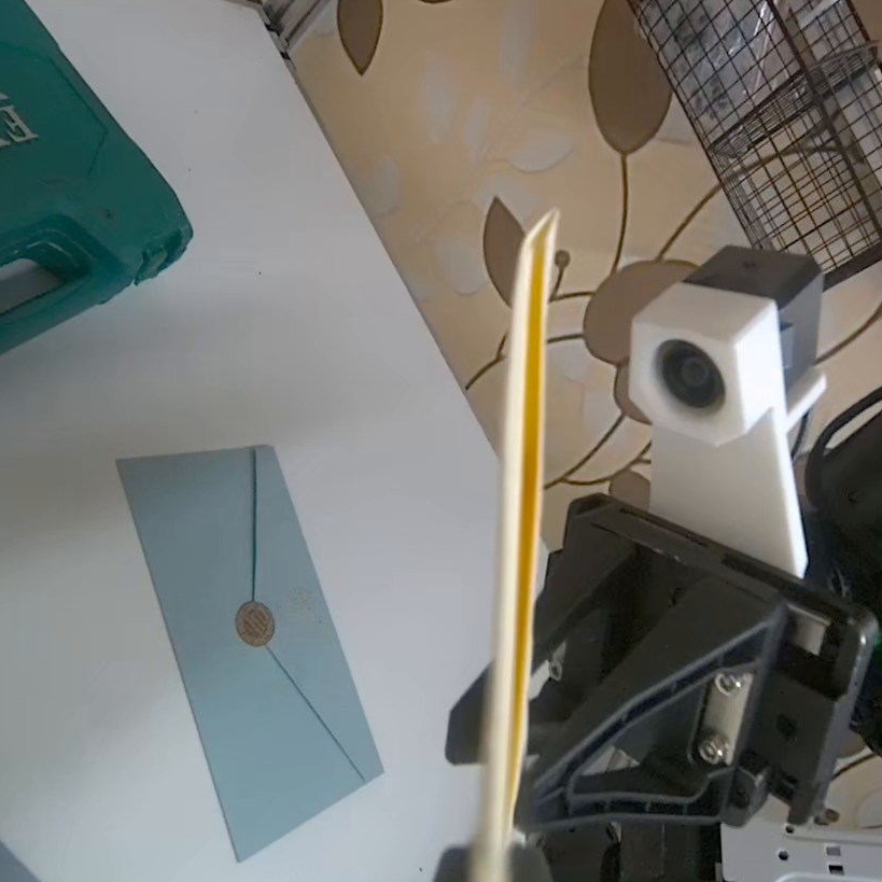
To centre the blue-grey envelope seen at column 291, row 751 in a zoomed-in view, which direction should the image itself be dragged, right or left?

right

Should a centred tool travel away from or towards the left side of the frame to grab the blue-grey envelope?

towards

